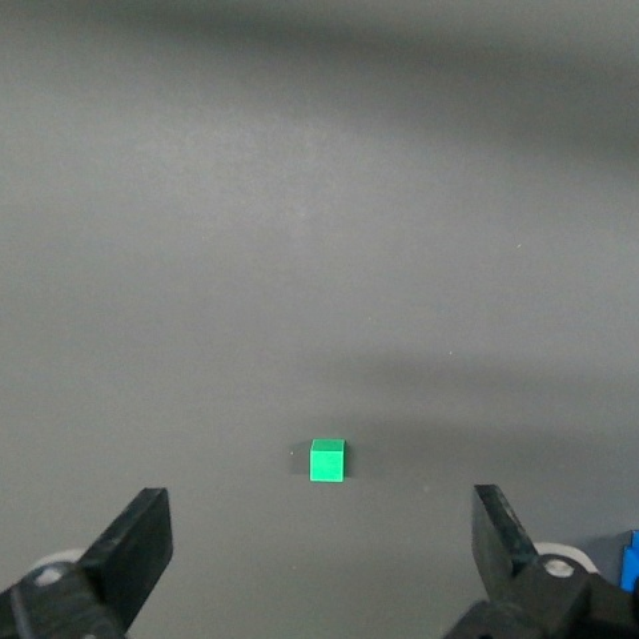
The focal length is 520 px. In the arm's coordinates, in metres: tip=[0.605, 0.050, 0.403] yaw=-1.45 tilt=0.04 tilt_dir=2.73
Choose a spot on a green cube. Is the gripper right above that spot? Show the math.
Green cube: pixel (326, 451)
Spot straight below the gripper: (354, 335)
Gap right in the image: about -0.032 m
Gap up in the image: about -0.124 m
Image right, in the arm's axes = (cos(yaw), sin(yaw)) = (cos(-1.45), sin(-1.45)) = (0.121, -0.993)
Image up, in the arm's axes = (-sin(yaw), cos(yaw)) = (0.993, 0.121)
Move = gap right * image right + gap up * image up = -0.032 * (0.121, -0.993) + (-0.124) * (0.993, 0.121) = (-0.127, 0.017) m
Goal = tip + move = (0.605, 0.050) + (-0.127, 0.017) = (0.478, 0.067) m
Distance to move = sqrt((-0.127)^2 + 0.017^2) = 0.128 m
Lined up (within 0.02 m)? 0.128 >= 0.02, so no
